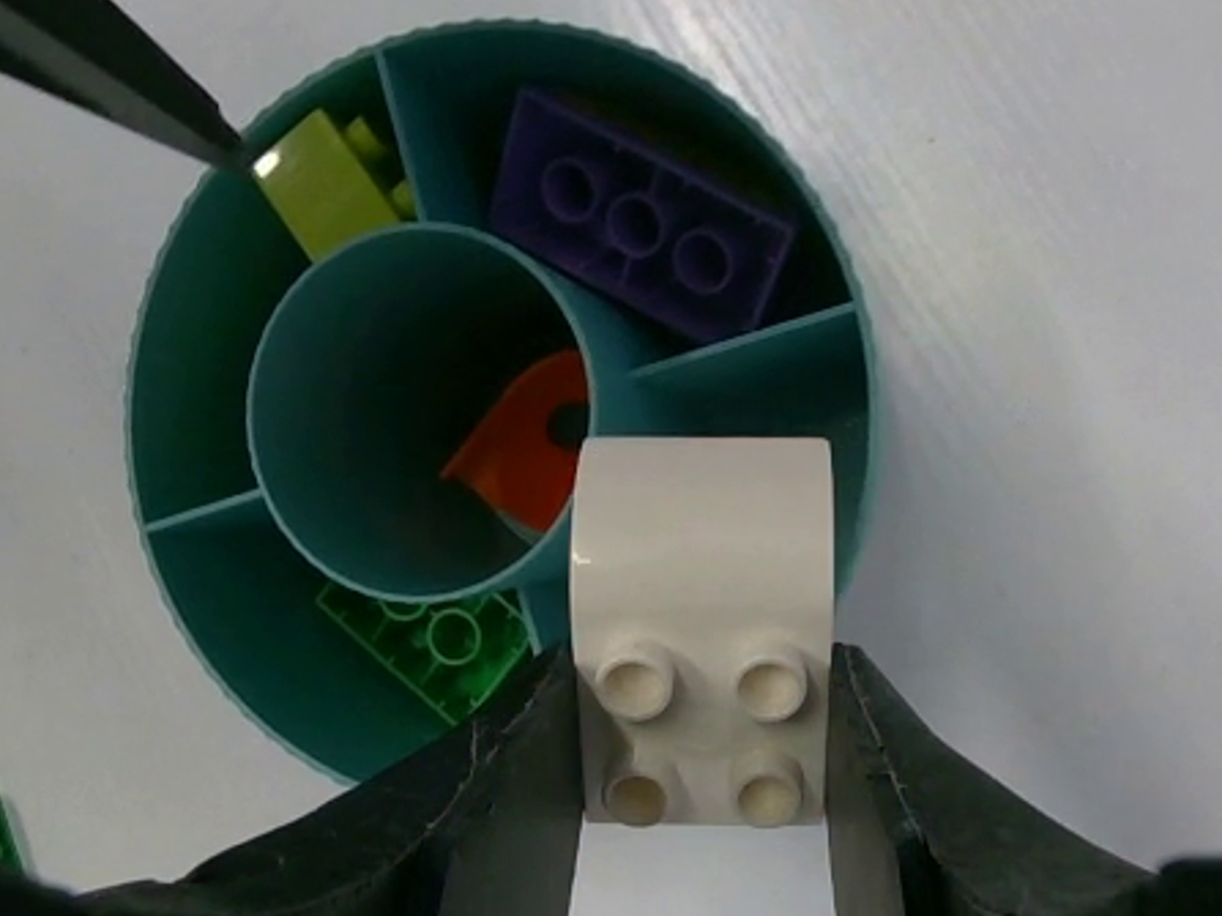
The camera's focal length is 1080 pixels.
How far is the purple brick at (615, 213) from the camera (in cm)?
22.5
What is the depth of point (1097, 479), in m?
0.27
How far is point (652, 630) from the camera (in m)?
0.13
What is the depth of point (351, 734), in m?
0.22
